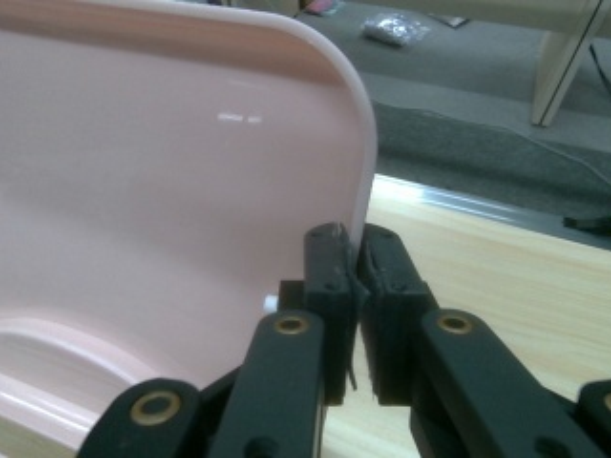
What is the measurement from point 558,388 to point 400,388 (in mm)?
287

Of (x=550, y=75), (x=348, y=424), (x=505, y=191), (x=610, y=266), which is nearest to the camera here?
(x=348, y=424)

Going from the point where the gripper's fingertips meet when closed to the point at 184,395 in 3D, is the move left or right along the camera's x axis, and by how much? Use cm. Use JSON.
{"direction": "left", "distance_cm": 2.7}

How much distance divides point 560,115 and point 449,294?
1.513 metres

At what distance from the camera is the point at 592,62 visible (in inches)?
67.58

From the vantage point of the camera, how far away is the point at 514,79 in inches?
66.63

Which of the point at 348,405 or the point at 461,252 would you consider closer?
the point at 348,405

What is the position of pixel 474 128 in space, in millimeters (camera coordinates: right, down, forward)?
(615, -365, 1500)

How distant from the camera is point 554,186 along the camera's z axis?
1298 mm

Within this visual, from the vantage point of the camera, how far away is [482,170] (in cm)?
135.8

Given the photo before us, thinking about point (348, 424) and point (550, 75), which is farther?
point (550, 75)

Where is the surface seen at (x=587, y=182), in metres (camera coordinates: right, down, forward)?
(0.893, -0.148, 1.298)

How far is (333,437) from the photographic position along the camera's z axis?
0.922 ft

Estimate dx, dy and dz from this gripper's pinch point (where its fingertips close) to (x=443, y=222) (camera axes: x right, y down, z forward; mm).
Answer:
(124, -13, 286)

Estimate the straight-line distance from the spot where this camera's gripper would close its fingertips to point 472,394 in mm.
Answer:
62

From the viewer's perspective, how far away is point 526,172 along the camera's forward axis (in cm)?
134.2

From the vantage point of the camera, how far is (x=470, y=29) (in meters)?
1.979

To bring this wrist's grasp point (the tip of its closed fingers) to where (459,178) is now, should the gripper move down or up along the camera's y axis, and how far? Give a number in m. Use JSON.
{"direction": "up", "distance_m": 0.171}

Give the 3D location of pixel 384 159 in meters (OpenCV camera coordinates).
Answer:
(0.270, -0.237, 1.410)

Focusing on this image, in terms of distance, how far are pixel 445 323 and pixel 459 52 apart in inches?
81.26

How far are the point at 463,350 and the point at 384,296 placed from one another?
0.056 feet

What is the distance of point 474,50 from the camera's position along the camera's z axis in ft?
6.076

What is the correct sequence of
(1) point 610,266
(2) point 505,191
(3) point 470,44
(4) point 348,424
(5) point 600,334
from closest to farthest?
1. (4) point 348,424
2. (5) point 600,334
3. (1) point 610,266
4. (2) point 505,191
5. (3) point 470,44

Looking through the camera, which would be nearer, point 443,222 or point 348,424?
point 348,424

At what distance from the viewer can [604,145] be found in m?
1.399

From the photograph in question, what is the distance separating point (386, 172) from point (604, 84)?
102.4 centimetres
